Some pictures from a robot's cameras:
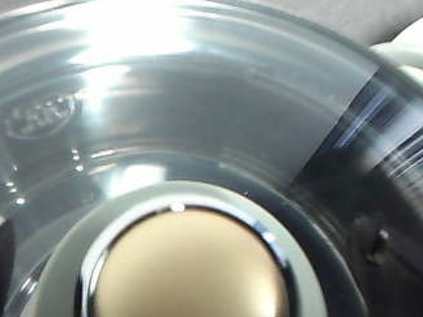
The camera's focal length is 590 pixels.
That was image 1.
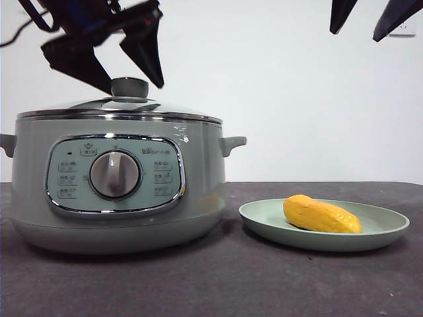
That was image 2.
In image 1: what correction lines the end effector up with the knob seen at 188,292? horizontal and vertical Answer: 0.001 metres right / 0.005 metres down.
